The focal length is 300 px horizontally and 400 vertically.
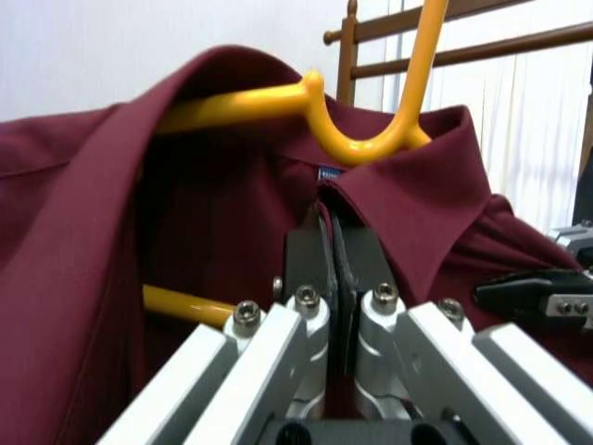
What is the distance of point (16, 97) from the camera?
421 mm

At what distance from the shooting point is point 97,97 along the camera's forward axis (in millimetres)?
495
